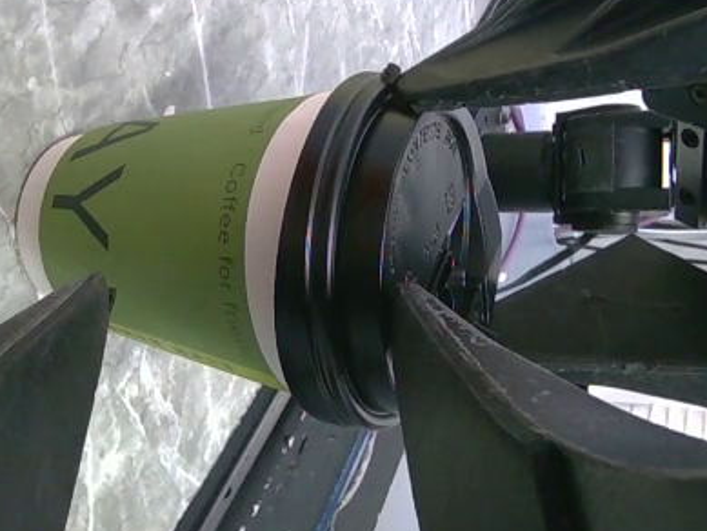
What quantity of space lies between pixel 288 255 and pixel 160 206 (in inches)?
1.69

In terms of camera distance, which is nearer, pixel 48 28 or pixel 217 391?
pixel 48 28

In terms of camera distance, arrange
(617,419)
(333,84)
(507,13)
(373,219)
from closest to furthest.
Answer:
(617,419) < (373,219) < (507,13) < (333,84)

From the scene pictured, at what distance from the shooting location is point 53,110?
0.22 metres

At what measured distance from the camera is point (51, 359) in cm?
11.1

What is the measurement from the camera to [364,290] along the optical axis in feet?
0.48

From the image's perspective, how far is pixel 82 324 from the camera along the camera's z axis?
0.423 ft

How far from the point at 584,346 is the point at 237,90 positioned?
0.19 m

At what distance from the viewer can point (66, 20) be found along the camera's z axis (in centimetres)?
22.0

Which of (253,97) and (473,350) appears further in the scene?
(253,97)

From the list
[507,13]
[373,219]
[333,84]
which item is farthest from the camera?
[333,84]

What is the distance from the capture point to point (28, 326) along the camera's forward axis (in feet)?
0.35

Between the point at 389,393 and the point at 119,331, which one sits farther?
the point at 119,331

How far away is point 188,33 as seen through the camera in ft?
0.90

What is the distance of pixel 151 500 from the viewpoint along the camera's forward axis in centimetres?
27.0

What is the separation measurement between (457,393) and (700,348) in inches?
4.46

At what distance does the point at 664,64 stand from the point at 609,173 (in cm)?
37.0

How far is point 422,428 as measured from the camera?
123mm

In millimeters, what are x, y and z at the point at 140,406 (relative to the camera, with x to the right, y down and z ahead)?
(-79, 52, 262)

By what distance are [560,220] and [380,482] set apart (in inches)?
8.85

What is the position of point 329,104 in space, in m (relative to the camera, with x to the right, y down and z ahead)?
(-0.005, -0.036, 0.158)

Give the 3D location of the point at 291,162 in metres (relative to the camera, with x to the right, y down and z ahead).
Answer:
(-0.013, -0.022, 0.151)

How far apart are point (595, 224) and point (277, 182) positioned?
39.6 centimetres
